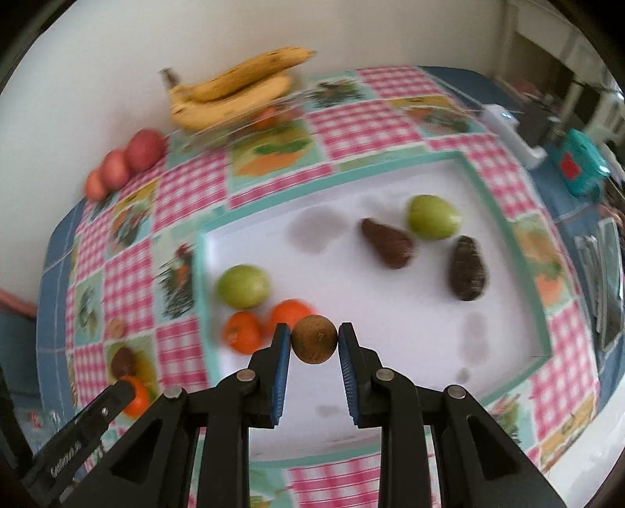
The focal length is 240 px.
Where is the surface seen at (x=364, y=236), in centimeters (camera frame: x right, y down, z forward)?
(4.6, -2.8, 20.5)

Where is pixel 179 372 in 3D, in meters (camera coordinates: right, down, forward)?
(-0.138, 0.110, 0.207)

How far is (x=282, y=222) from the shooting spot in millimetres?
238

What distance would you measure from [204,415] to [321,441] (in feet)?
0.492

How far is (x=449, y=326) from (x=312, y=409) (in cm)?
13.6

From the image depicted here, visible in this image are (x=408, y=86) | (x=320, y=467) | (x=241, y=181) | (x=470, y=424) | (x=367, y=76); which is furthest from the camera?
(x=367, y=76)

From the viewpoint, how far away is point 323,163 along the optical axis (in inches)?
9.88

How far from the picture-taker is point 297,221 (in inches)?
9.27

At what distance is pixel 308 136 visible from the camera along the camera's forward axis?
10.81 inches

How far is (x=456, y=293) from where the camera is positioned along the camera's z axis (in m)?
0.171

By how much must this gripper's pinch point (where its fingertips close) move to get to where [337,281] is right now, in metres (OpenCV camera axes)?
(0.022, -0.025, 0.080)

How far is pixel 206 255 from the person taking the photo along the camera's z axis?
0.228 metres

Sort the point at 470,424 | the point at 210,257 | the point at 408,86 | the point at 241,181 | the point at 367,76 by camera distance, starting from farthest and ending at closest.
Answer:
the point at 367,76
the point at 408,86
the point at 241,181
the point at 210,257
the point at 470,424

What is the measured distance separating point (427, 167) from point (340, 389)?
234 mm

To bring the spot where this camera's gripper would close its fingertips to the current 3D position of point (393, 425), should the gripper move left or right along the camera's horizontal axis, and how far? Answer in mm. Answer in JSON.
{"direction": "right", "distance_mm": 22}

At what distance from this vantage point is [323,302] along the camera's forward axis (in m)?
0.205

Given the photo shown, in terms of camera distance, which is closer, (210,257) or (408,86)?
(210,257)

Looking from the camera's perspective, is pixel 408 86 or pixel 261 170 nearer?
pixel 261 170

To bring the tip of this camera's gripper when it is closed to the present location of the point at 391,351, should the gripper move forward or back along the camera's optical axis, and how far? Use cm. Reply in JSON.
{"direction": "forward", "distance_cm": 5.2}

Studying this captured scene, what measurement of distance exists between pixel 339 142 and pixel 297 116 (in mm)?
93

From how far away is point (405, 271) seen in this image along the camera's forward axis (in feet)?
0.656

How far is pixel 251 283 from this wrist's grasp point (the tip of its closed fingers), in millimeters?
80

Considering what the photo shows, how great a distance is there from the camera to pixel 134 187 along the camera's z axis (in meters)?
0.327

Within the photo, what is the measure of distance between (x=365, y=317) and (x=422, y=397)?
12.6 cm

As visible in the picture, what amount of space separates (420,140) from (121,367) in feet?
1.460

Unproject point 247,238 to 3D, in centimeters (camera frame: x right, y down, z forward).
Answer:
(-6.5, -3.0, 23.9)

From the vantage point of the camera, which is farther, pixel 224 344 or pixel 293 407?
pixel 224 344
